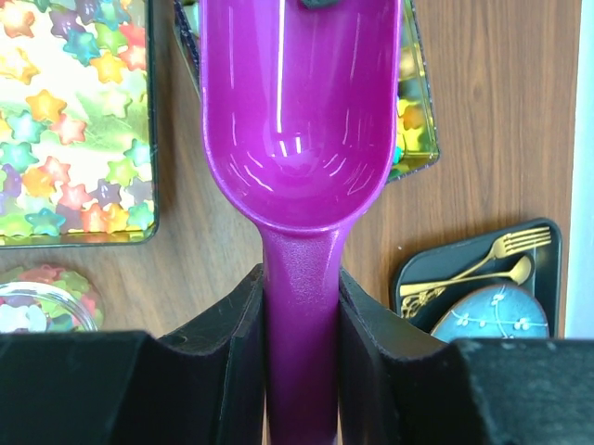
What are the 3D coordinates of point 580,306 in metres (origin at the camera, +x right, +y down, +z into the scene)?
(0.372, 0.105, 0.486)

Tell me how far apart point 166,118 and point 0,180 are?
0.377ft

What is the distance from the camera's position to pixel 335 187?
11.6 centimetres

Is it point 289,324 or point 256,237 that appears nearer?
point 289,324

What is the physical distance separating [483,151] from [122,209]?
0.361 m

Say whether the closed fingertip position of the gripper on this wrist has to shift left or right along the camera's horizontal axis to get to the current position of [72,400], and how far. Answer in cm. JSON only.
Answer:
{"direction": "left", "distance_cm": 1.8}

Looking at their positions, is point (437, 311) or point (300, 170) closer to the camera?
point (300, 170)

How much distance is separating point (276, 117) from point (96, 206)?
0.196m

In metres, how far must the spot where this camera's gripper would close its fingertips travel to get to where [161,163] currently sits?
0.184

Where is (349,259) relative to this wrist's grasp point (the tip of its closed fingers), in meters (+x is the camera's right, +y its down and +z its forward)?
(0.045, 0.012, 0.208)

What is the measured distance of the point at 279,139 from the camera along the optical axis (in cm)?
12.4

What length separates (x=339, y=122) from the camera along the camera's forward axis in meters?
0.122

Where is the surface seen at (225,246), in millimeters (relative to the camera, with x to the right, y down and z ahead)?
(-67, 15, 310)

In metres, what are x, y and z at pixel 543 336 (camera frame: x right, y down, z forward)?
(0.296, 0.134, 0.447)

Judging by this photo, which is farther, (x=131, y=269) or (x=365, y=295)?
(x=131, y=269)

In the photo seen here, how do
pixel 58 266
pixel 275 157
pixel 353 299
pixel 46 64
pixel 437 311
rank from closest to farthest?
pixel 353 299 < pixel 275 157 < pixel 46 64 < pixel 58 266 < pixel 437 311

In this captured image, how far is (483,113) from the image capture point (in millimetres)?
389

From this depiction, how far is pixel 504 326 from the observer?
17.38 inches

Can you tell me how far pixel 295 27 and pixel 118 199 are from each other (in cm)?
20.0

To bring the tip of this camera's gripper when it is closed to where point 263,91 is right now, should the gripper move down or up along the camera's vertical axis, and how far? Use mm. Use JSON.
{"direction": "up", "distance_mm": 63}

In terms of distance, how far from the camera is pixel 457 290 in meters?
0.410

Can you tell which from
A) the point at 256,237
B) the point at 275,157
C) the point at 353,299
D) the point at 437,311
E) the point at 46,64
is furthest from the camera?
the point at 437,311

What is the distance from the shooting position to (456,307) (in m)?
0.390

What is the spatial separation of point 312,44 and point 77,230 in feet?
0.725

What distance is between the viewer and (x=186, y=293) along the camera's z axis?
30.5cm

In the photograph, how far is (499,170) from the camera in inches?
16.21

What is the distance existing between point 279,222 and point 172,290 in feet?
0.752
